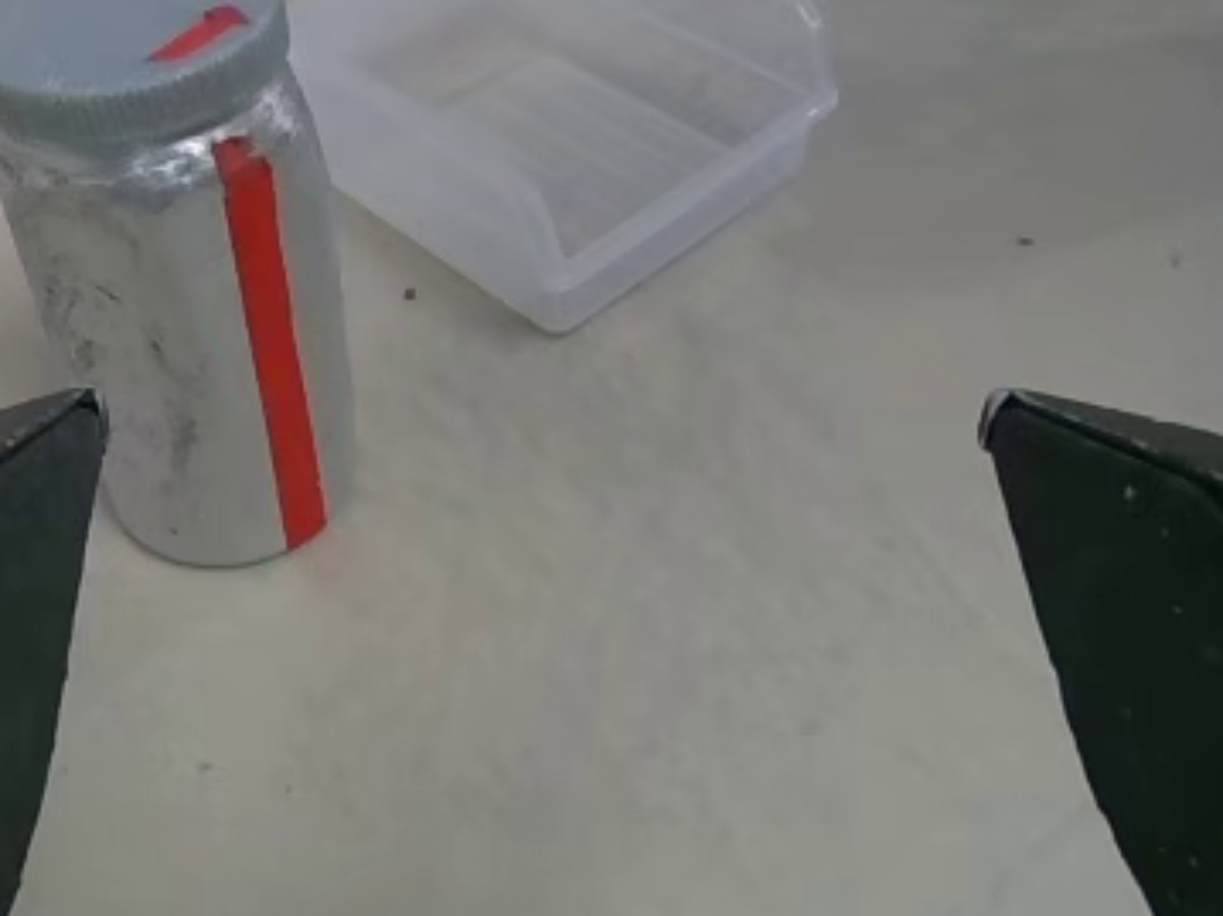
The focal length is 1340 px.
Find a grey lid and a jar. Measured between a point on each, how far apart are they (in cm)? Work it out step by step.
Grey lid: at (63, 45), depth ≈ 19.8 cm
Jar: at (155, 134), depth ≈ 19.9 cm
Offset in the image plane ≈ 1.9 cm
Depth offset = 19.9 - 19.8 = 0.1 cm
Total distance = sqrt(offset in the image plane^2 + depth offset^2) = sqrt(1.9^2 + 0.1^2) = 1.9 cm
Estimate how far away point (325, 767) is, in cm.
22.5
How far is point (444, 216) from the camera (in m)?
0.31
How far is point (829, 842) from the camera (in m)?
0.21
